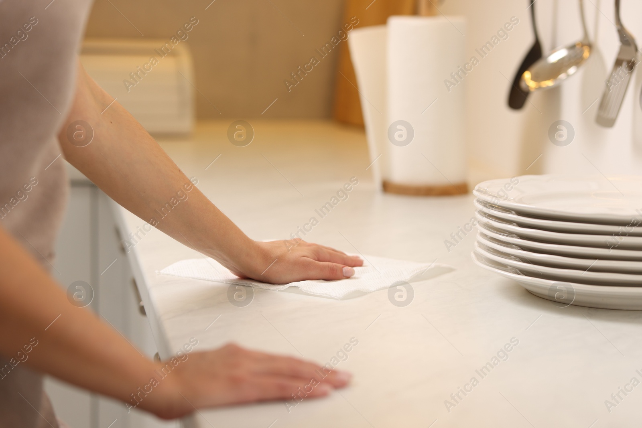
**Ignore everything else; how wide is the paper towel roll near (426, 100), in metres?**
0.10 meters

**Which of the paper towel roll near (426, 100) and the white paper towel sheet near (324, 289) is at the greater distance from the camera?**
the paper towel roll

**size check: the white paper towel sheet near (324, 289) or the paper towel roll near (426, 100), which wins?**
the white paper towel sheet

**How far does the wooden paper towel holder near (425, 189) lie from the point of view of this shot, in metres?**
1.33 meters

